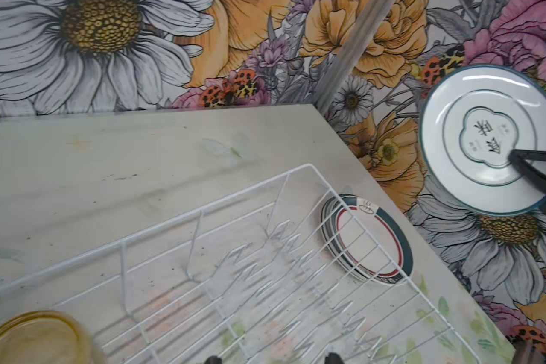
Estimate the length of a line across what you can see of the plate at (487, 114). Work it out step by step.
Actual span ≈ 17.4 cm
Edges: (462, 203), (517, 72)
Apparent span = √((517 - 462)² + (203 - 72)²) = 142 px
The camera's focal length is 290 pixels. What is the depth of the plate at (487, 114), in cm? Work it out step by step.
Distance = focal length × actual span / apparent span = 290 × 17.4 / 142 = 35.5 cm
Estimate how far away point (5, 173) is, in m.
0.358
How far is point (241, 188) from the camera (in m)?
0.512
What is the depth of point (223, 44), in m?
0.535
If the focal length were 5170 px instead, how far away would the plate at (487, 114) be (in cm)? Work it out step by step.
Distance = focal length × actual span / apparent span = 5170 × 17.4 / 142 = 633.5 cm
